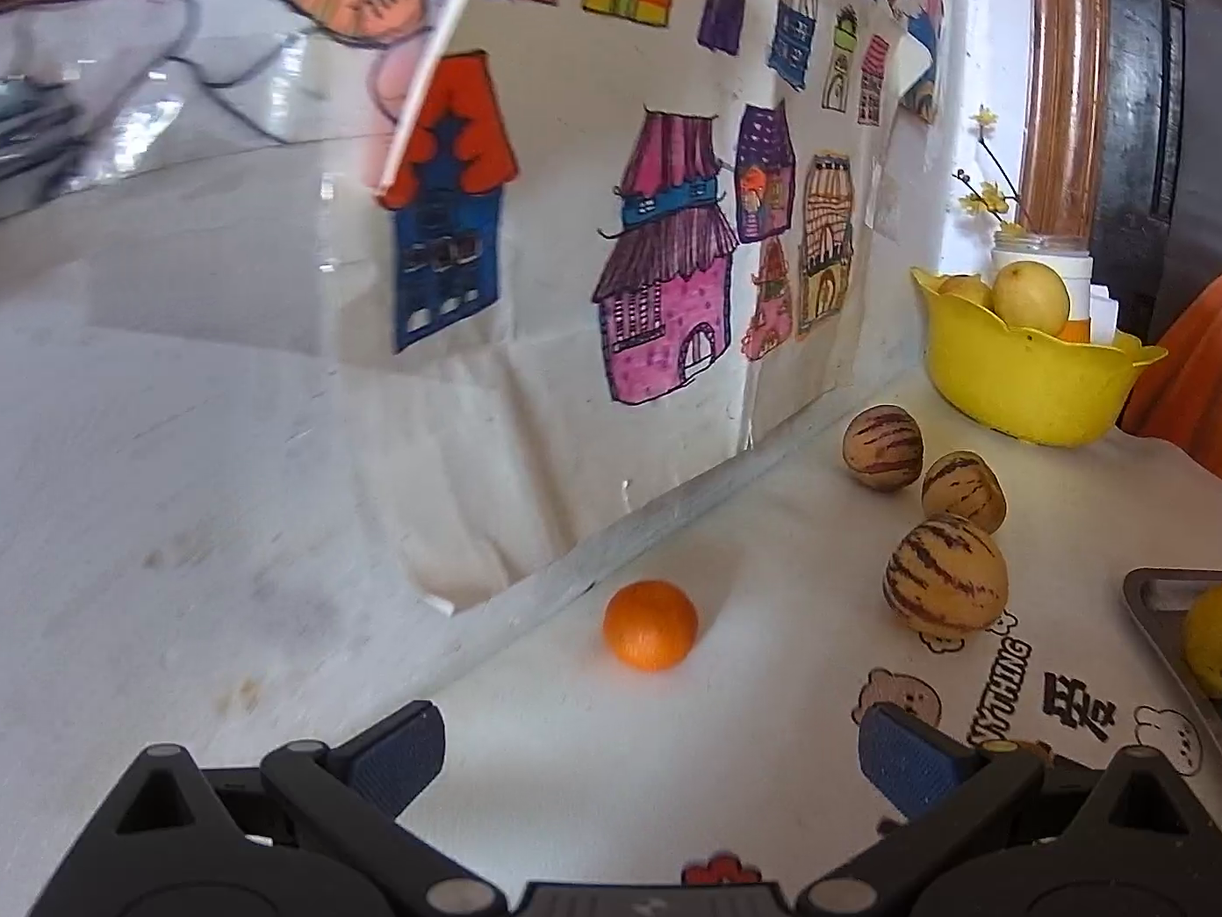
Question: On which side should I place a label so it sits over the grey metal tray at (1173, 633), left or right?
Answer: right

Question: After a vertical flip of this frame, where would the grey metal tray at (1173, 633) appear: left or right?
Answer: right

